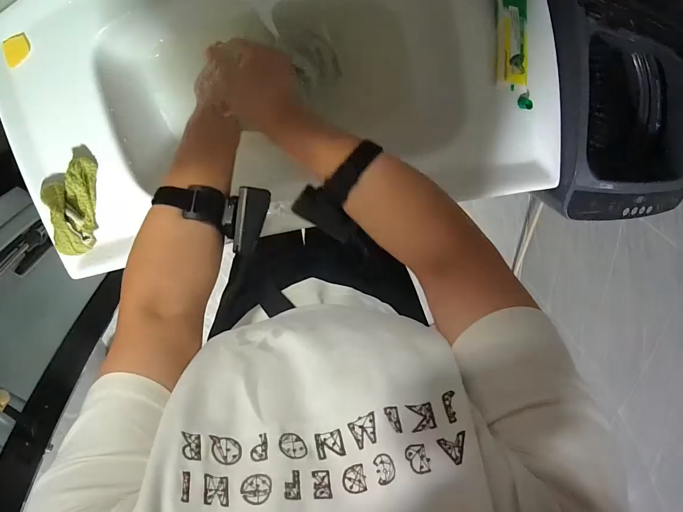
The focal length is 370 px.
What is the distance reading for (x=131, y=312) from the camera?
11.23 inches

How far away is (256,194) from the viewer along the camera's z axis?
36.5 cm

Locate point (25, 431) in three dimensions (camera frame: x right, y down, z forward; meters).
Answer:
(-0.622, 0.356, 0.460)

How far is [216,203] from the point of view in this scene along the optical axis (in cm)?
34.9

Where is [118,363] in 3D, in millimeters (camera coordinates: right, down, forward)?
(-184, 90, 254)

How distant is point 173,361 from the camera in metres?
0.27

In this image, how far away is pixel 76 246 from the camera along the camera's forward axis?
16.72 inches

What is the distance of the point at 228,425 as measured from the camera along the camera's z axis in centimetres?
21.3

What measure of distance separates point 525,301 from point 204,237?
29.7 cm

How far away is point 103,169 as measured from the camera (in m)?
0.43

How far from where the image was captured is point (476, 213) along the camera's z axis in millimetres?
1532

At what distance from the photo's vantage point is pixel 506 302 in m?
0.28

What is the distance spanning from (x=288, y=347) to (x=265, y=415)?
0.225 ft

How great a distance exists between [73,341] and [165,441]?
2.723 ft

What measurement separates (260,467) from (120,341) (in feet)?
0.57

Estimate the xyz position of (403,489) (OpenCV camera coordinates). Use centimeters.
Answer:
(4.2, 13.0, 17.5)

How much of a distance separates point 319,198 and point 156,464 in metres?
0.31
